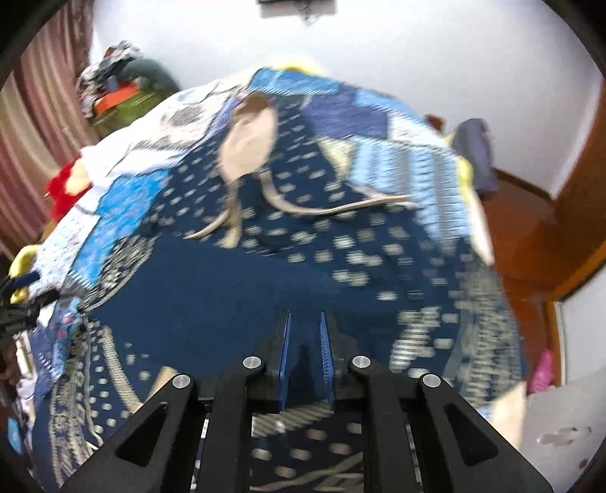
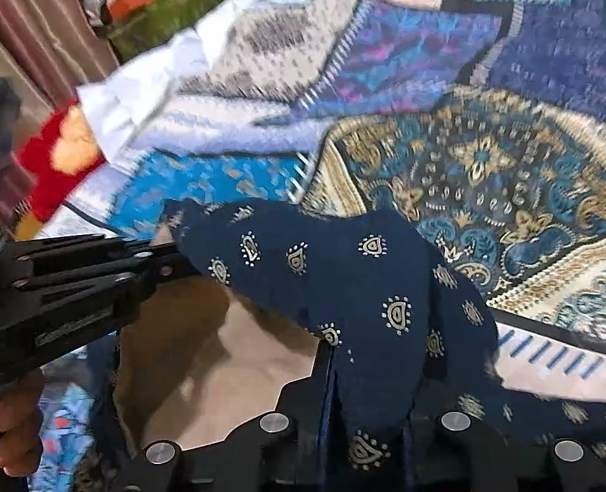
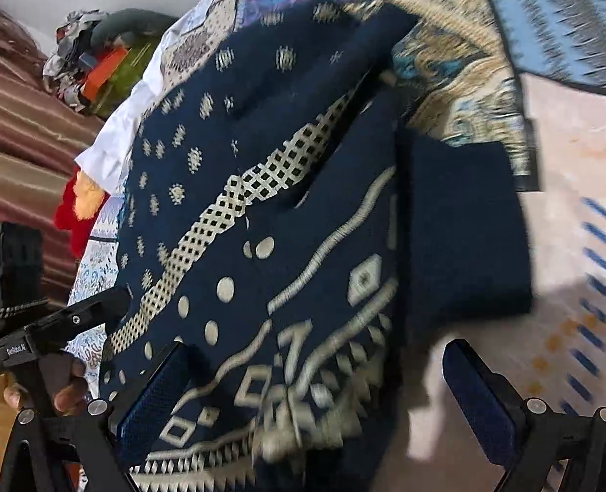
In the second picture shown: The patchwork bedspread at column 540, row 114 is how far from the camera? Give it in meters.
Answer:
0.22
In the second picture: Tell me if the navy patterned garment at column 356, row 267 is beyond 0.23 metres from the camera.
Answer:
no
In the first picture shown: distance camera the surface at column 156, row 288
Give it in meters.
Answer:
0.22
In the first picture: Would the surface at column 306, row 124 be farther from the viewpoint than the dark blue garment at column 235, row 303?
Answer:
yes
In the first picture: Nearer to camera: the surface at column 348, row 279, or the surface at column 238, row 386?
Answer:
surface at column 238, row 386
